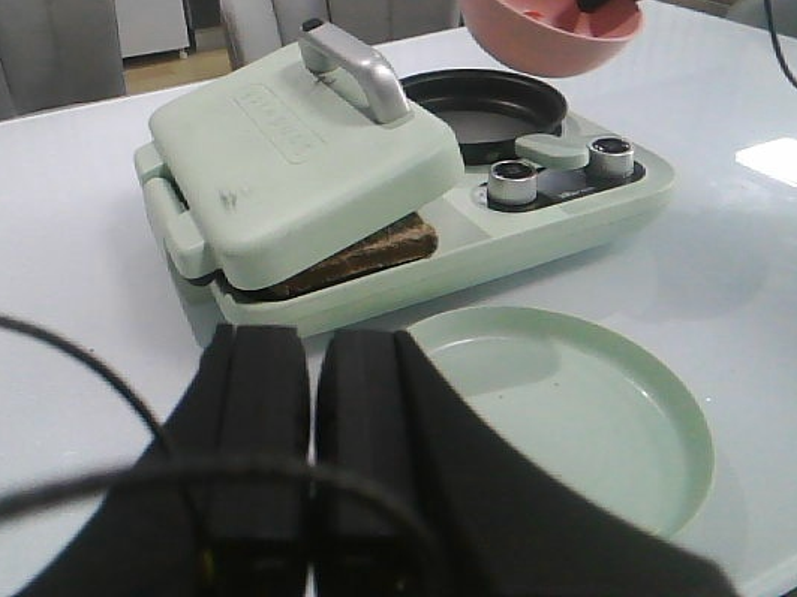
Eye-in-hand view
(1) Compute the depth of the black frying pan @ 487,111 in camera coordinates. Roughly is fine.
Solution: about 0.67 m
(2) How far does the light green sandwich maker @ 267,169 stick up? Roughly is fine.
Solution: about 0.17 m
